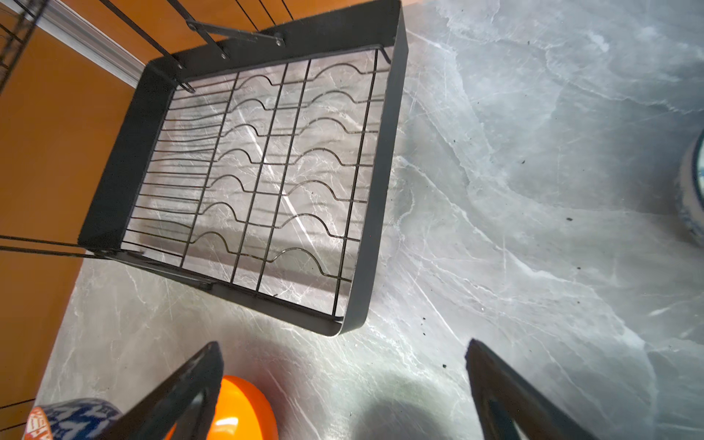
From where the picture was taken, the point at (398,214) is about 0.25 m away.
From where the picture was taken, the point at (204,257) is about 0.33 m away.
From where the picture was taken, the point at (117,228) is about 0.37 m away.
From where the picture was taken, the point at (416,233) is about 0.24 m away.
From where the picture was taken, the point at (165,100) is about 0.41 m away.
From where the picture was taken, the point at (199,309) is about 0.32 m away.
